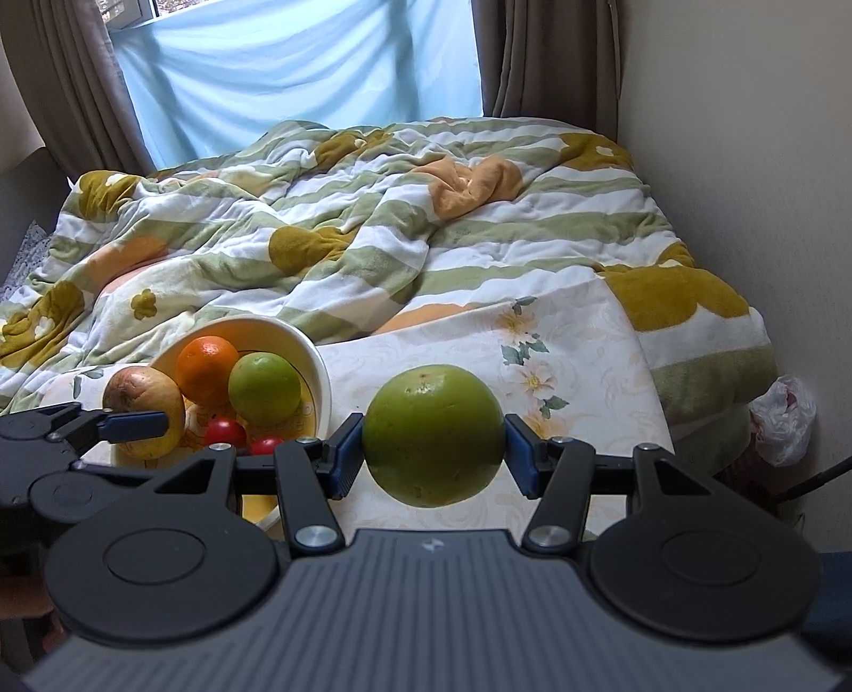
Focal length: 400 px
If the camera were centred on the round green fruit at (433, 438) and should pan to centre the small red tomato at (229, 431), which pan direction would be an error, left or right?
right
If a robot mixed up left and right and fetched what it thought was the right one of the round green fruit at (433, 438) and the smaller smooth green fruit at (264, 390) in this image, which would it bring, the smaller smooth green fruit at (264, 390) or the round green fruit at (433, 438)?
the smaller smooth green fruit
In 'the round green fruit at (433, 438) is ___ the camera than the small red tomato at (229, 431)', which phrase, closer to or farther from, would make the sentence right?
closer to
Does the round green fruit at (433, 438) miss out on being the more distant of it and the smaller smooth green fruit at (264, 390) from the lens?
yes
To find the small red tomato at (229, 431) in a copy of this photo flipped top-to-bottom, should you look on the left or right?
left
